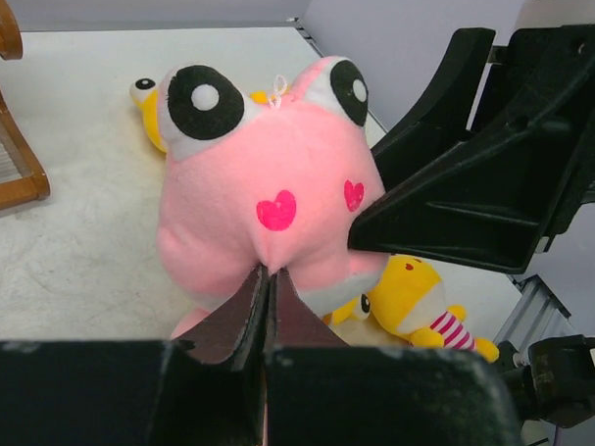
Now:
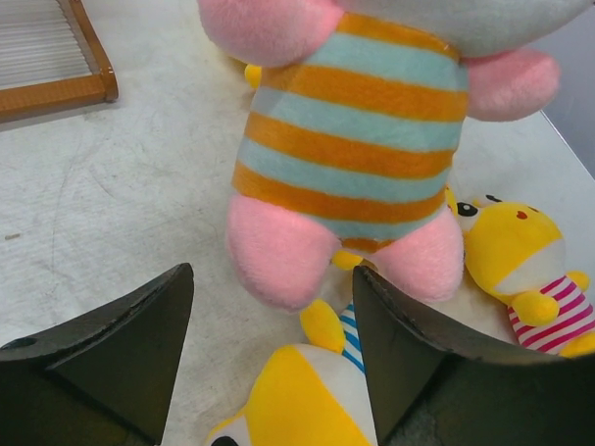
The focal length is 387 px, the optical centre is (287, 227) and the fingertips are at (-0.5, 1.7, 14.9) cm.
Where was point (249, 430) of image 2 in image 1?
out of view
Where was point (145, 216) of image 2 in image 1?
[85, 306]
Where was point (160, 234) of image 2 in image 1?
[101, 322]
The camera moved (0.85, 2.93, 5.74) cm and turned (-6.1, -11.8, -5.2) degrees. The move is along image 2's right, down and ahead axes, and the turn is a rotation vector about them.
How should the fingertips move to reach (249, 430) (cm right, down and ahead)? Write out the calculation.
In image 1: out of view, so can't triangulate
Depth by eye ≈ 24.3 cm
Right of the camera ≈ -2.4 cm
Down from the camera ≈ 12.9 cm
Offset = (right, down, depth) − fingertips = (-2.4, 12.9, 24.3) − (-0.5, 1.7, 14.9) = (-1.9, 11.2, 9.4) cm
Between the fingers? no
